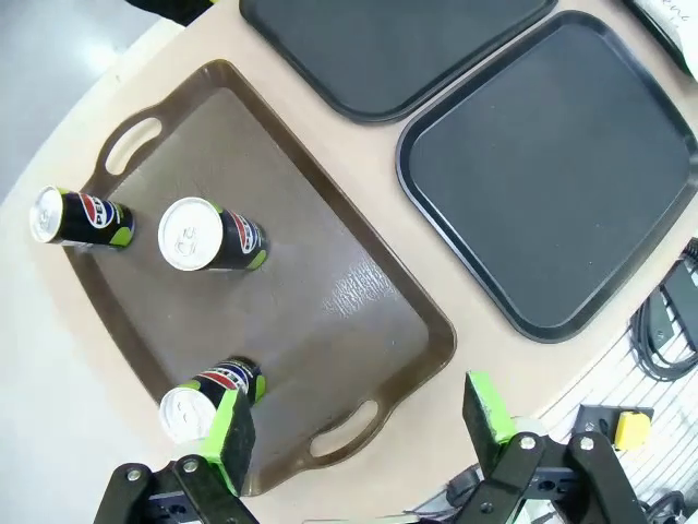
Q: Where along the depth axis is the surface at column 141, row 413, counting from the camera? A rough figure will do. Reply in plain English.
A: That's 39 centimeters.
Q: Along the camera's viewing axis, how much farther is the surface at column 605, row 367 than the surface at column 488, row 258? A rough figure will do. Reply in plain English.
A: 14 centimeters more distance.
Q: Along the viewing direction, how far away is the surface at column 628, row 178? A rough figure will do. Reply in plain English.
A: I'd estimate 35 centimeters.
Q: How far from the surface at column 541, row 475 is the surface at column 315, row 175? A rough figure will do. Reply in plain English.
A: My estimate is 33 centimeters.
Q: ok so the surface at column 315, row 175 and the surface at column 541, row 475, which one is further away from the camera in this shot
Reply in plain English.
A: It would be the surface at column 315, row 175.
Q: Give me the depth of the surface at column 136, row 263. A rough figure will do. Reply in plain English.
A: 38 centimeters, roughly.
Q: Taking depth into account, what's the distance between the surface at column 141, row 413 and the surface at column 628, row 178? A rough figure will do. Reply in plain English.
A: Roughly 61 centimeters.
